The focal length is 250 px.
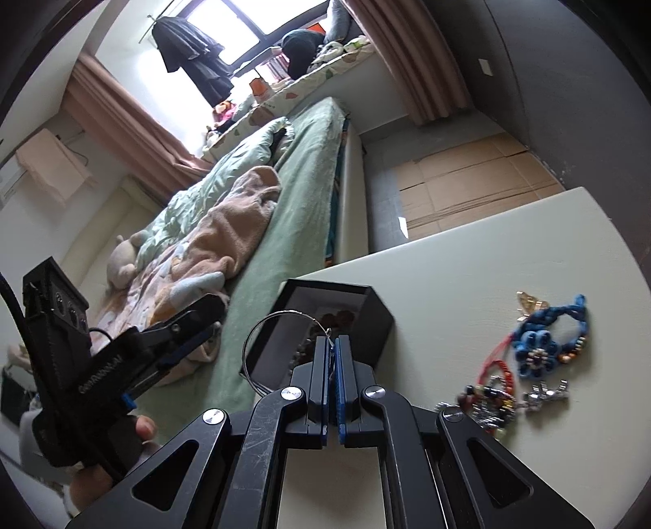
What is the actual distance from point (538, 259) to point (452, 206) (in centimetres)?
76.6

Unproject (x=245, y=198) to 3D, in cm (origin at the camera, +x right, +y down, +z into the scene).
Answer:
(-19.5, -18.9, 54.1)

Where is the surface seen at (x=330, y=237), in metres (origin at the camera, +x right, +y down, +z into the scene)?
(0.003, -0.104, 0.606)

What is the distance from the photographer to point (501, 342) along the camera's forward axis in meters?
0.161

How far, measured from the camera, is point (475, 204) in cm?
77.9

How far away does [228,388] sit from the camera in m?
0.299

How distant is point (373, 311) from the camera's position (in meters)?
0.199

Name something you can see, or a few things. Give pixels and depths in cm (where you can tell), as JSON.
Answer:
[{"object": "thin silver wire hoop", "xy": [260, 326]}, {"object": "box", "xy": [378, 322], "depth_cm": 20.7}, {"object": "blue braided bracelet", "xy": [541, 338]}]

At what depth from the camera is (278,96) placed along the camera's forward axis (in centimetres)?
128.0

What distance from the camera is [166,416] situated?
1.117 ft

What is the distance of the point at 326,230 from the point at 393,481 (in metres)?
0.541

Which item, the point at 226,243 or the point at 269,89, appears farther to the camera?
the point at 269,89

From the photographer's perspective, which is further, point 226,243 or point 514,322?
point 226,243

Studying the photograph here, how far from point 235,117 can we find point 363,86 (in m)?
1.205

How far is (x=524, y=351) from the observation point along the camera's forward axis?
0.135 meters

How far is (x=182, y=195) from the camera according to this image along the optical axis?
1.101 meters

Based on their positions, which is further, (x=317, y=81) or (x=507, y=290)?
(x=317, y=81)

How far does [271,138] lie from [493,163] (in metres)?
0.916
